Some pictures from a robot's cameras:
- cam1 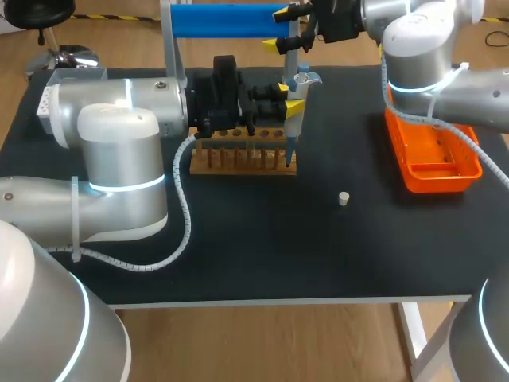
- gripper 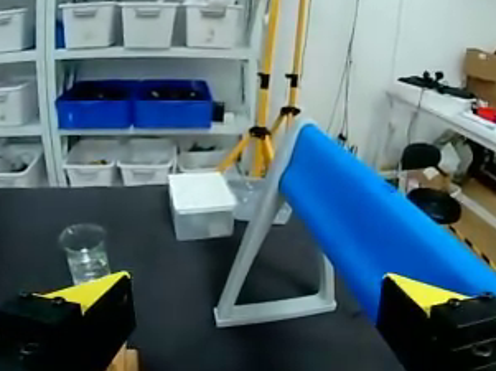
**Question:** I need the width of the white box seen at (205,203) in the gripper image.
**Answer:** Looks like 10.7cm.

